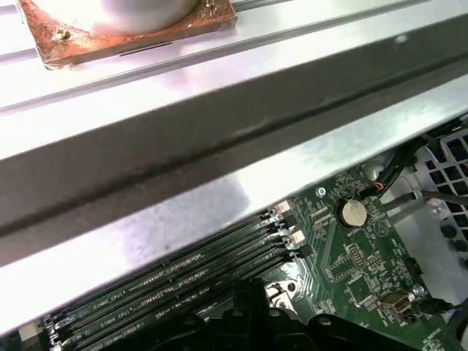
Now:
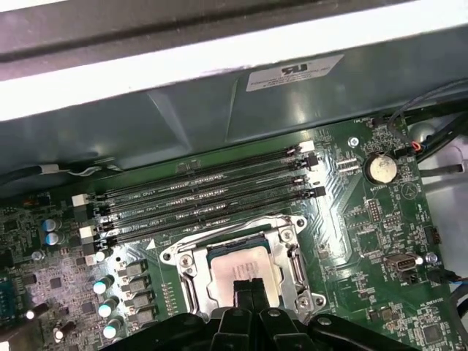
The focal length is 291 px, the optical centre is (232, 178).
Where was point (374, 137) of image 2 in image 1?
[337, 184]
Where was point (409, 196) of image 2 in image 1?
[382, 233]
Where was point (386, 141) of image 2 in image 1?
[349, 185]
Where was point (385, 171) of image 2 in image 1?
[356, 214]
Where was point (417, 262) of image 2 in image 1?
[410, 299]
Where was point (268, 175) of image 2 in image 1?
[249, 244]
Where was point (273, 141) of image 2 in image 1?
hidden
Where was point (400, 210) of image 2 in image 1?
[378, 248]
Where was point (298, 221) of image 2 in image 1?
[289, 286]
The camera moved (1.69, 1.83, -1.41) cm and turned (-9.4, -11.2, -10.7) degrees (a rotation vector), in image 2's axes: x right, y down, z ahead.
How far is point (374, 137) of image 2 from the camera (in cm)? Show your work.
Match in image 1: (337, 184)
Lens distortion: small
Corrected for the turn = (337, 184) rotated by (9.4, 11.2, 10.7) degrees = (409, 162)
Parallax in x = 409 - 374 = 35 px
Pixels from centre = 409 - 232 = 177 px
Depth = (focal length × move right - pixels from centre × move ahead) / parallax = (291 × 1.69 - 177 × (-1.41)) / 35 = (491.79 - (-249.57)) / 35 = 741.36 / 35 = 21.2 cm
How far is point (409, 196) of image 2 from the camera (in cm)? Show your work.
Match in image 1: (382, 233)
Lens distortion: small
Corrected for the turn = (382, 233) rotated by (9.4, 11.2, 10.7) degrees = (447, 224)
Parallax in x = 447 - 409 = 38 px
Pixels from centre = 447 - 232 = 215 px
Depth = (focal length × move right - pixels from centre × move ahead) / parallax = (291 × 1.69 - 215 × (-1.41)) / 38 = (491.79 - (-303.15)) / 38 = 794.94 / 38 = 20.9 cm
